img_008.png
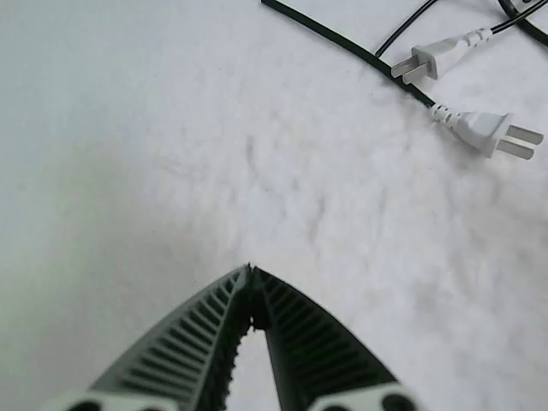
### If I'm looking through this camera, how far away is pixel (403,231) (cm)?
17.5 cm.

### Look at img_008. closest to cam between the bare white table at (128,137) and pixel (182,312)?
The closer one is pixel (182,312).

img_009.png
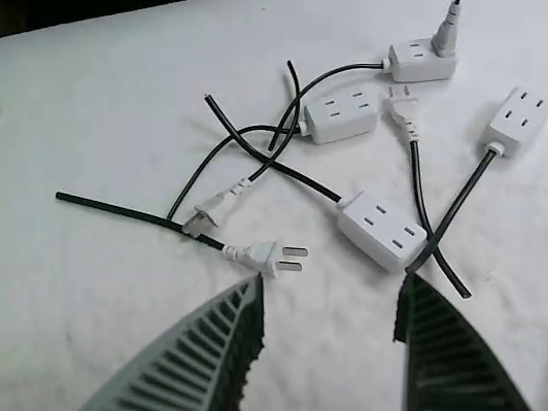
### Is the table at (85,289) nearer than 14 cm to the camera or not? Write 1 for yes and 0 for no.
0

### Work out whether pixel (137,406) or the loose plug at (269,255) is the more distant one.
It's the loose plug at (269,255).

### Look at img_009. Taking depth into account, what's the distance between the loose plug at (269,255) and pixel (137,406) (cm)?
Somewhere around 17.5 cm.

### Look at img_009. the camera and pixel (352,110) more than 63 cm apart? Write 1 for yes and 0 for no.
0

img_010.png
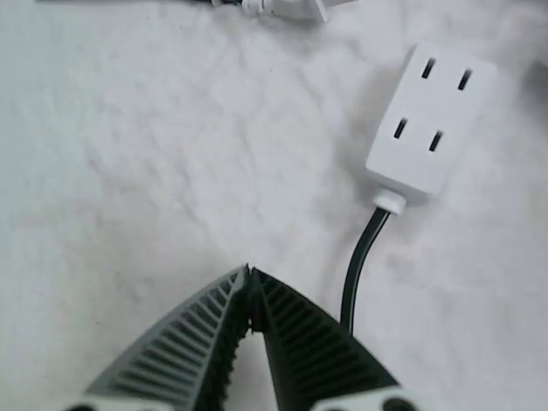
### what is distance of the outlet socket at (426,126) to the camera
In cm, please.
Around 12.1 cm.

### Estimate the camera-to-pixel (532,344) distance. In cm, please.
Close to 12.4 cm.

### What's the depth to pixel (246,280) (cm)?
That's 12.1 cm.

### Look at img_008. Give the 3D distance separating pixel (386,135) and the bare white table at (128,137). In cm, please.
My estimate is 13.1 cm.

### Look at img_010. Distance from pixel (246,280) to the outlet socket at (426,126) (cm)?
I get 7.2 cm.

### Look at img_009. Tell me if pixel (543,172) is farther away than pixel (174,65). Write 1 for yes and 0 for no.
0

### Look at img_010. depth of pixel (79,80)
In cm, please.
Approximately 17.7 cm.

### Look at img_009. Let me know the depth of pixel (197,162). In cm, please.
Approximately 30.2 cm.

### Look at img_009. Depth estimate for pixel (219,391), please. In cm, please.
Somewhere near 9.0 cm.

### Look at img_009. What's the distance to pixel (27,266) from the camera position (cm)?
Looks like 27.7 cm.

